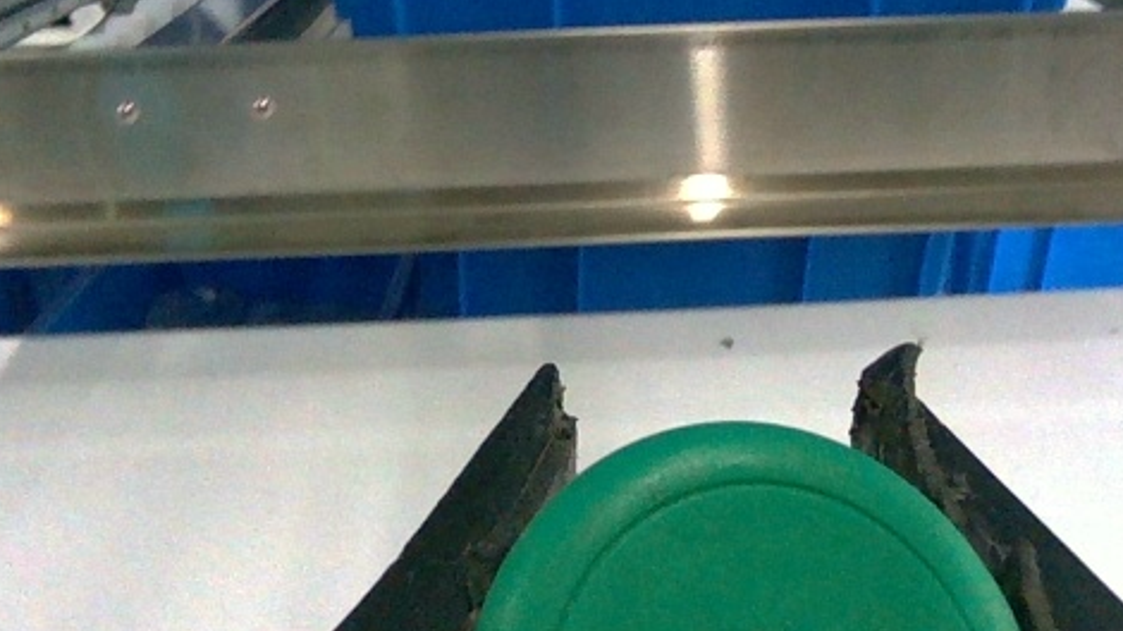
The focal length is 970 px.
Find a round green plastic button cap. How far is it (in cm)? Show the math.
Pixel: (737, 577)
Endpoints: (498, 578), (990, 578)
Apparent span = 990 - 498 = 492 px
Physical span ≈ 3.5 cm
Distance = focal length × physical span / apparent span = 970 × 3.5 / 492 = 6.9 cm
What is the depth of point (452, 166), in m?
0.395
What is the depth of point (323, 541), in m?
0.395
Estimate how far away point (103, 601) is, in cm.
37.5
